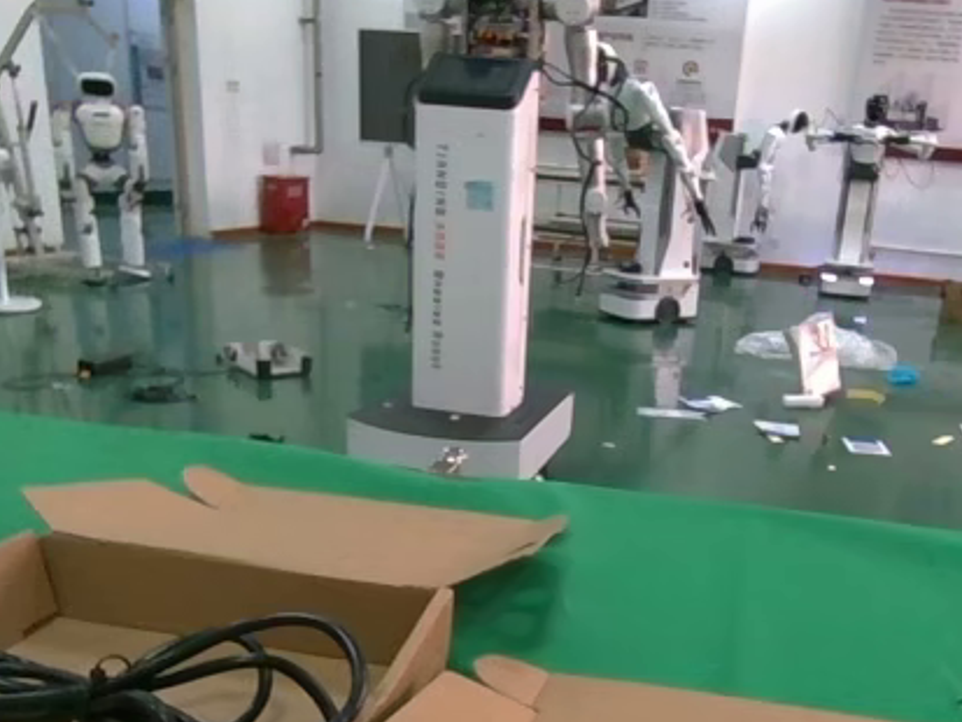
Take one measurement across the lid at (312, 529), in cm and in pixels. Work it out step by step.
True size: about 30.7 cm
Edge pixels: (26, 489), (520, 558)
Size in the image = sqrt((520 - 26)^2 + (558 - 489)^2) = 499 px
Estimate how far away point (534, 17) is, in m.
2.535
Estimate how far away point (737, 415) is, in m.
3.926
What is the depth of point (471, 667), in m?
0.515
